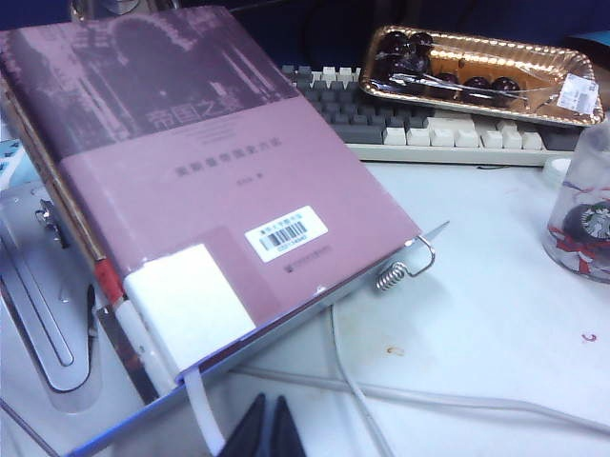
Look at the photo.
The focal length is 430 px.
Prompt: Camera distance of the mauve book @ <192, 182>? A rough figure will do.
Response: 22 centimetres

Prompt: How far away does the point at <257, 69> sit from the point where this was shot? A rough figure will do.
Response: 28 centimetres

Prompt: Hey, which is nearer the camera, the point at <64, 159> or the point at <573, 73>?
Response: The point at <64, 159>

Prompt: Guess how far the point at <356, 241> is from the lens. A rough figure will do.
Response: 22 centimetres

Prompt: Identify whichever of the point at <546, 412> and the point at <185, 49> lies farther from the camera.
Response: The point at <185, 49>

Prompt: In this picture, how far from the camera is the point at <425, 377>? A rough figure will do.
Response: 24 centimetres

